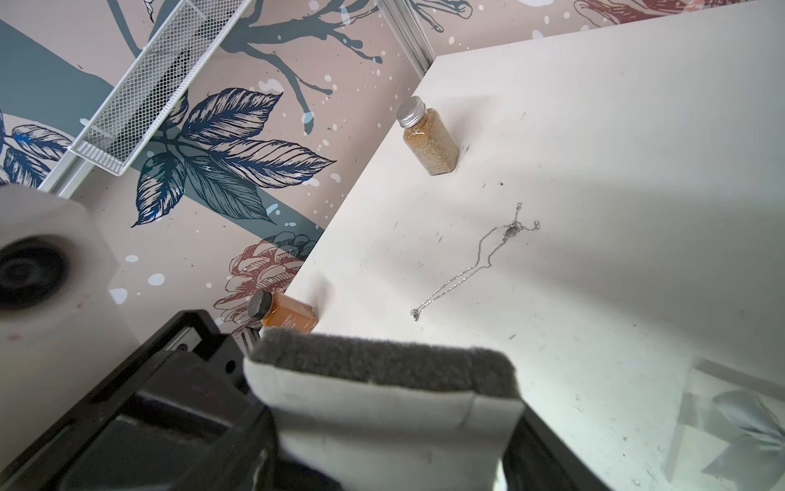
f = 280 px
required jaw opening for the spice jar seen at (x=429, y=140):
0.06 metres
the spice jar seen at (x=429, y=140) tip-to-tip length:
0.12 metres
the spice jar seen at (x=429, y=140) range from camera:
0.40 metres
